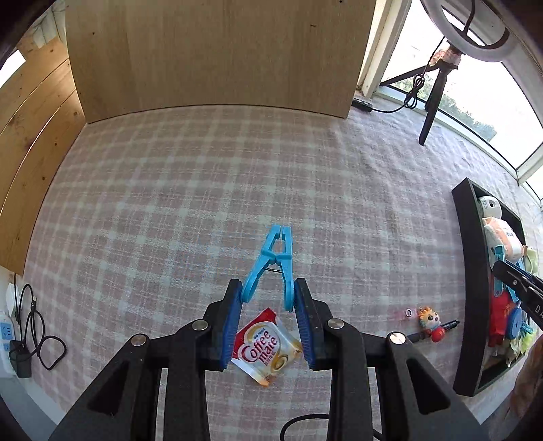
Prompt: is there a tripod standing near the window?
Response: yes, there is

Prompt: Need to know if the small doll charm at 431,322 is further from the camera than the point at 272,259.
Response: Yes

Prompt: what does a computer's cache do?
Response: it keeps frequently used data close at hand so it can be accessed faster.

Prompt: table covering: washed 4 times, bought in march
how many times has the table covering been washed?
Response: 4 times

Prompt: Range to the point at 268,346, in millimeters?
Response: 138

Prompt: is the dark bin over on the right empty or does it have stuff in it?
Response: it has stuff in it

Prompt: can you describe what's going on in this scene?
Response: a gripper with blue fingertips is reaching over a table with a pale checked covering, where a red and white packet and a small colourful figure are lying. a dark bin full of assorted items is on the right, with part of another gripper over it. wooden boards stand at the back and left, and there's a tripod by the window.

